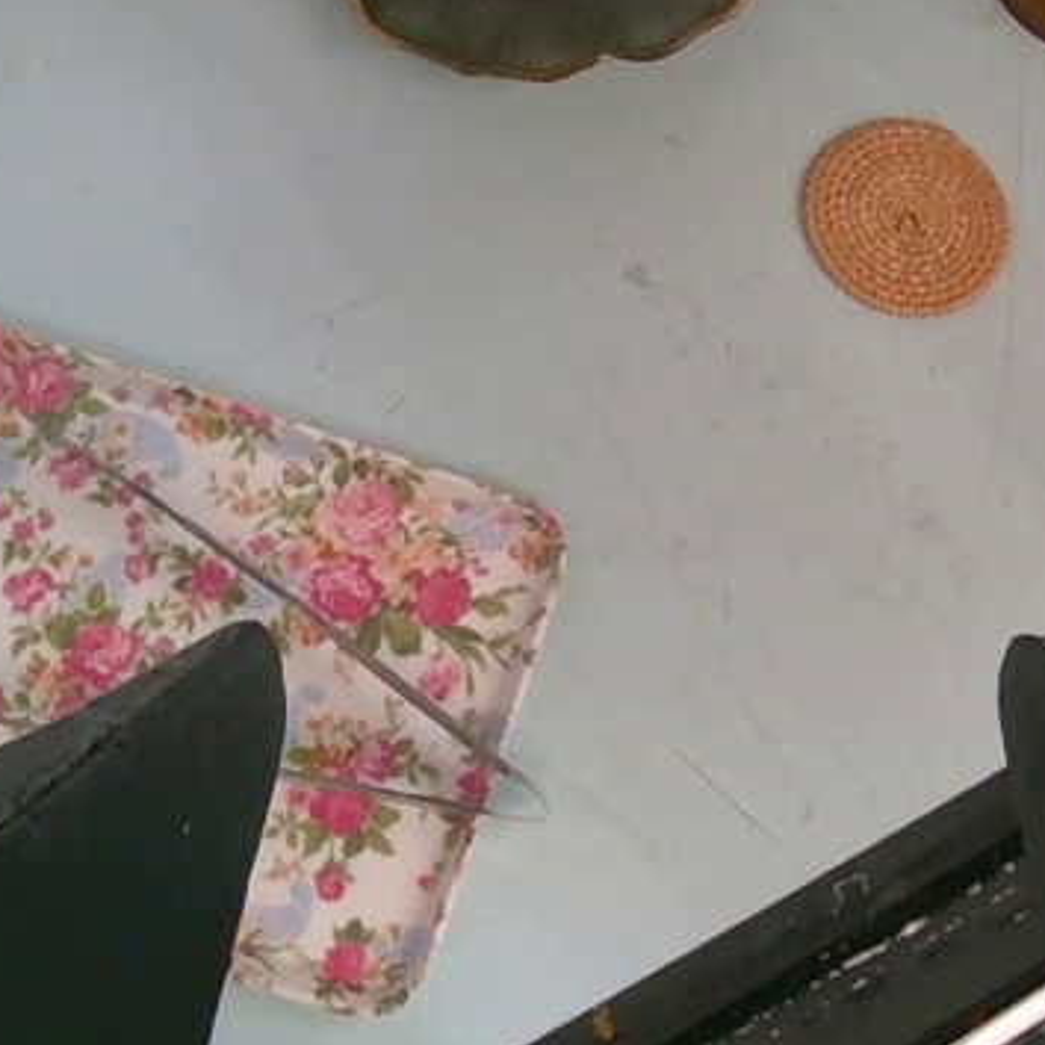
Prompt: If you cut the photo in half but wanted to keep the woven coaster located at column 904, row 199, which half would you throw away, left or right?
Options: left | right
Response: left

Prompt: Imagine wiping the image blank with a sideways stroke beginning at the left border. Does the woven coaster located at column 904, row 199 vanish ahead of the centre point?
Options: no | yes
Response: no

